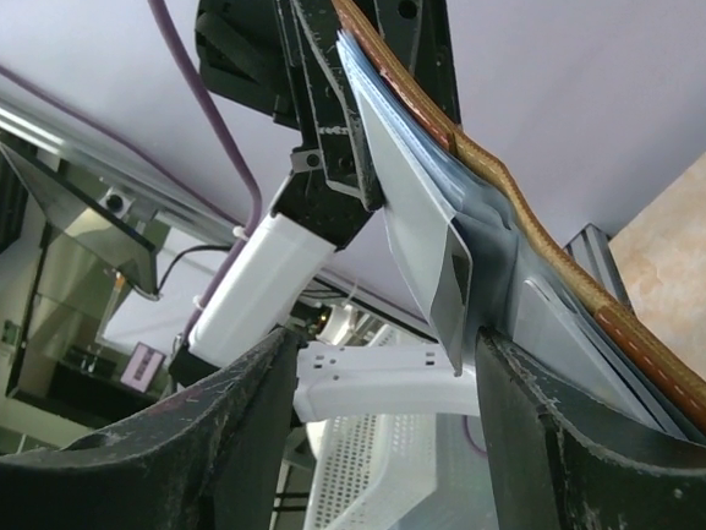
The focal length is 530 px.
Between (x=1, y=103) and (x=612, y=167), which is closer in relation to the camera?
(x=612, y=167)

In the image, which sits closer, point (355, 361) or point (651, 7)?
point (355, 361)

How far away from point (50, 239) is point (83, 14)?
430.4 centimetres

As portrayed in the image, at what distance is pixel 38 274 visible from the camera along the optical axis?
174.90 inches

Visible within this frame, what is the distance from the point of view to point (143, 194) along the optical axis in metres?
0.779

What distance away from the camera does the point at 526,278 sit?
11.7 cm

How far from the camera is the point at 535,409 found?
86 mm

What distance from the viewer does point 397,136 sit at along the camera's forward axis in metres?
0.122

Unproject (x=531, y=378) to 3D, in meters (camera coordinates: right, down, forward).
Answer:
(0.035, 0.022, 0.099)

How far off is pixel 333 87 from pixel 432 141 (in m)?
0.114

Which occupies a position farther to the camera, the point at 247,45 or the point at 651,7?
the point at 651,7

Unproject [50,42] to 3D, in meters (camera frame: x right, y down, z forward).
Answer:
(-0.371, -0.275, 0.683)

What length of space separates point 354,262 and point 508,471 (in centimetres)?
71.4

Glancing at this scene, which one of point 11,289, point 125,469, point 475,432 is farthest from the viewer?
point 11,289

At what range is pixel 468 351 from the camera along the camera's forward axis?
15.3cm

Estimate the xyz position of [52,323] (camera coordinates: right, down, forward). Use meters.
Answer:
(-2.444, 0.481, 4.528)

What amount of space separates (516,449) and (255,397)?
0.163 feet

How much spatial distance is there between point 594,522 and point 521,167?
673mm

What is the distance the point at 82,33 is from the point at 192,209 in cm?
25.1

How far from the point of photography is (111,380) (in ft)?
15.047

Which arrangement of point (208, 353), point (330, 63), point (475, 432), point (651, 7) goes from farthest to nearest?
point (475, 432)
point (651, 7)
point (208, 353)
point (330, 63)

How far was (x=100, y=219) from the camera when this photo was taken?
2.154 feet

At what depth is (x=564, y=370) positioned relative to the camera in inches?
4.44
